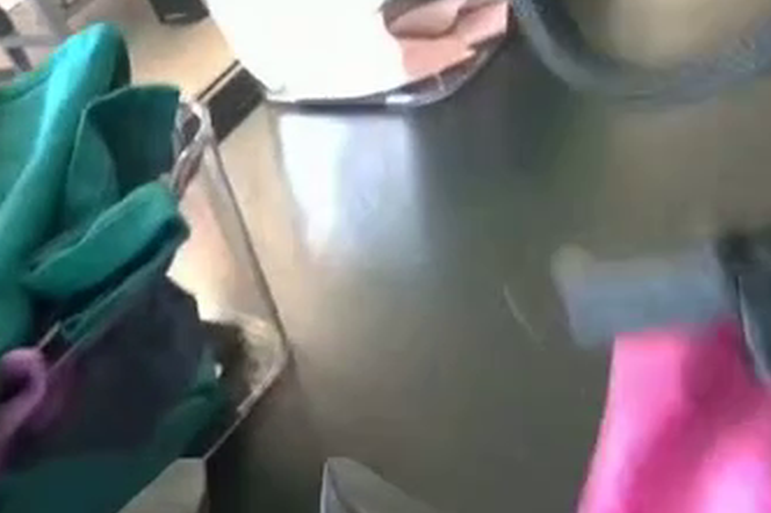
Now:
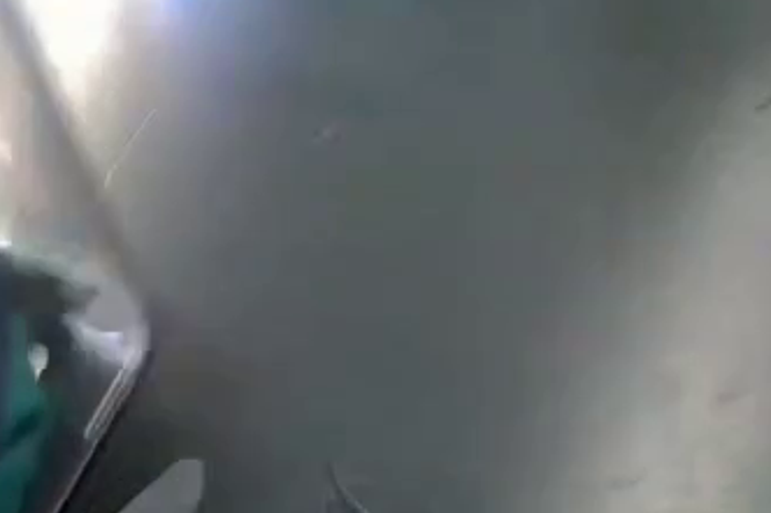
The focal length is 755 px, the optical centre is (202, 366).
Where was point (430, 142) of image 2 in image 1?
[476, 262]
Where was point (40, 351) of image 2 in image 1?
[219, 365]
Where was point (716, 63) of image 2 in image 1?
[665, 219]
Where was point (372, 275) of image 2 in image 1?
[423, 334]
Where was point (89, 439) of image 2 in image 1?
[239, 416]
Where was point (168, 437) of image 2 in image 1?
[284, 416]
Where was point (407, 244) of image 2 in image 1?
[448, 318]
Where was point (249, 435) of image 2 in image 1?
[331, 416]
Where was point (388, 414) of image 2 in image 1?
[413, 408]
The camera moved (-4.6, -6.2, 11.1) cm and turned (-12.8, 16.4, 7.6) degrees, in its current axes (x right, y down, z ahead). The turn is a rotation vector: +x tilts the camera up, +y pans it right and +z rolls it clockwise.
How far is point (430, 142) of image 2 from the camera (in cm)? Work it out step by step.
Match in image 1: (476, 262)
Lens distortion: small
Without the rotation = (476, 262) rotated by (12.8, -16.4, -7.6) degrees = (231, 71)
Disparity in x = 231 − 430 = -199 px
Pixels from centre = 231 − 202 = 29 px
Depth = (focal length × move right − pixels from centre × move ahead) / disparity = (755 × (-4.6) − 29 × 11.1) / (-199) = (-3473 − 321.9) / (-199) = -3794.9 / (-199) = 19.1 cm
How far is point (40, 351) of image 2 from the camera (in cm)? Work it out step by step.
Match in image 1: (219, 365)
Lens distortion: small
Without the rotation = (219, 365) rotated by (12.8, -16.4, -7.6) degrees = (-17, 202)
Disparity in y = 202 − 351 = -149 px
Pixels from centre = 202 − 366 = -164 px
Depth = (focal length × move down − pixels from centre × move ahead) / disparity = (755 × (-6.2) − (-164) × 11.1) / (-149) = (-4681 − (-1820.4)) / (-149) = -2860.6 / (-149) = 19.2 cm
